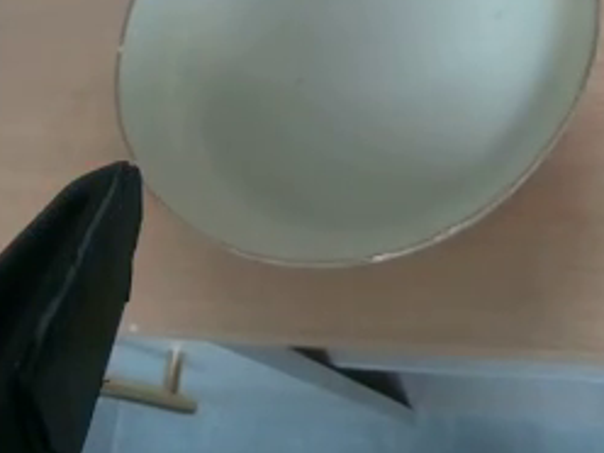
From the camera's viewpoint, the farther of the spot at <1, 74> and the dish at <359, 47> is the spot at <1, 74>.
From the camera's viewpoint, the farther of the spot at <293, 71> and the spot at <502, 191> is the spot at <293, 71>.
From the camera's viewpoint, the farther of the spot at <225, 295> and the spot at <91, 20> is the spot at <91, 20>.
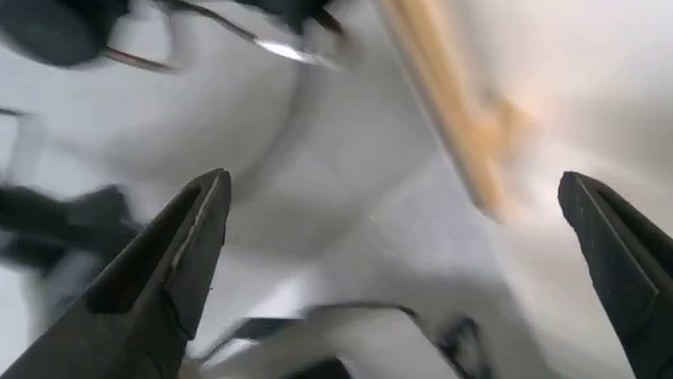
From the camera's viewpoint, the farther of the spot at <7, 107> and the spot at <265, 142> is the spot at <265, 142>.
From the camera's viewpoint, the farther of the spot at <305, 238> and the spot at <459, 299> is the spot at <305, 238>.
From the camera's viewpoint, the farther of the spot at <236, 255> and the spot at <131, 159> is the spot at <236, 255>.
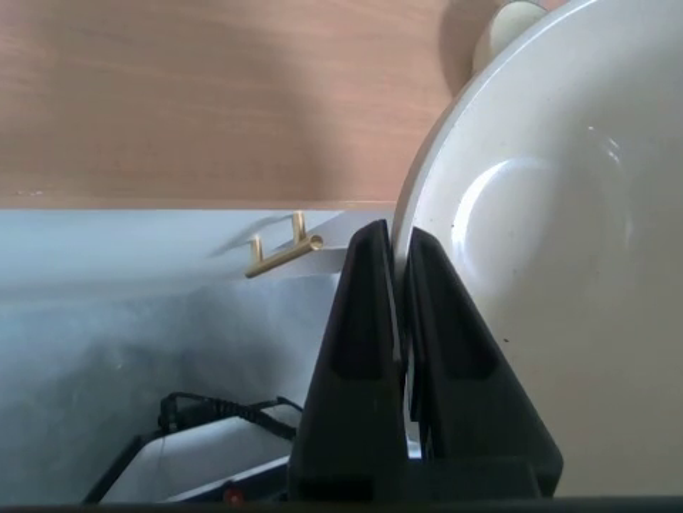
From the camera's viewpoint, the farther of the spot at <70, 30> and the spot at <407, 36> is the spot at <407, 36>.
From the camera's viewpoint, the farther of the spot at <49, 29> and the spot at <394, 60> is the spot at <394, 60>.
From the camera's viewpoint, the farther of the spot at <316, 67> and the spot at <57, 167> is the spot at <316, 67>.
